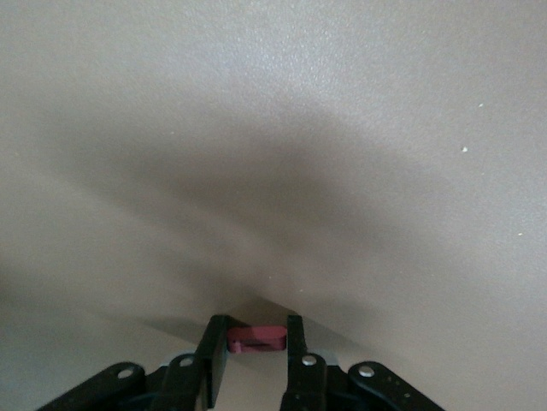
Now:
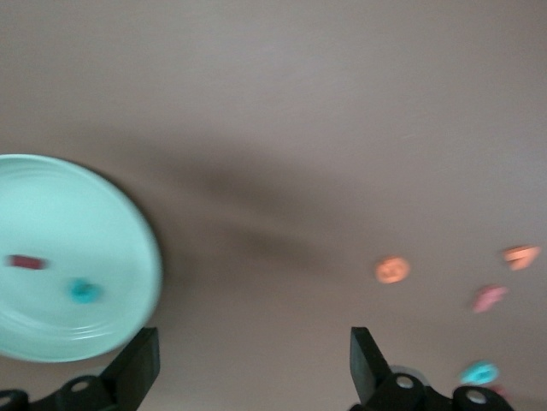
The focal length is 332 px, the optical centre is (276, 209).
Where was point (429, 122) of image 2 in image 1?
[519, 126]
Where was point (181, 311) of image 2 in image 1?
out of view
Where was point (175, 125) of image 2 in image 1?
out of view
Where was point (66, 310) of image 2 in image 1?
out of view
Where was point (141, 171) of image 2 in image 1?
out of view
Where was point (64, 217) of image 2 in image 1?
out of view
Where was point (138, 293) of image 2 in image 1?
out of view
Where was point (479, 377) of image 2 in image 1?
out of view
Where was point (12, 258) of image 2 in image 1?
out of view
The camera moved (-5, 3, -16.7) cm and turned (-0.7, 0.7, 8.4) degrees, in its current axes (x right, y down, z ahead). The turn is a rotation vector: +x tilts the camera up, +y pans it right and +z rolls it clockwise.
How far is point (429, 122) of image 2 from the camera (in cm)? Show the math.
Match in image 1: (519, 126)
Lens distortion: small
With the camera's turn undone = (519, 126) rotated by (0.7, -0.7, -8.4) degrees = (499, 88)
Parallax in x = 499 − 429 = 70 px
Pixels from centre = 499 − 276 = 223 px
Depth = (focal length × move right − pixels from centre × move ahead) / parallax = (332 × (-5) − 223 × (-16.7)) / 70 = (-1660 − (-3724.1)) / 70 = 2064.1 / 70 = 29.5 cm
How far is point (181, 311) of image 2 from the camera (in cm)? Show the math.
Match in image 1: out of view, so can't triangulate
Estimated depth ≈ 33.7 cm
